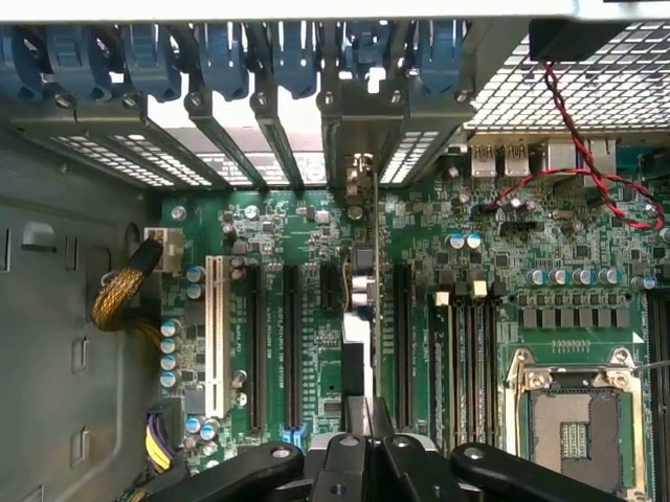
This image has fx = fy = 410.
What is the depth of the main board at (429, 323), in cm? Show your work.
True size ≈ 27.8 cm
Opposite edges: (162, 305), (659, 339)
Size in pixels = √((659 - 162)² + (339 - 305)²) = 498 px
Distance from the camera = focal length × true size / size in pixels = 410 × 27.8 / 498 = 22.9 cm
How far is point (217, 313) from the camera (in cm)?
22.0
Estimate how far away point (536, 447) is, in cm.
22.7
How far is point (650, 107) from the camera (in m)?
0.17
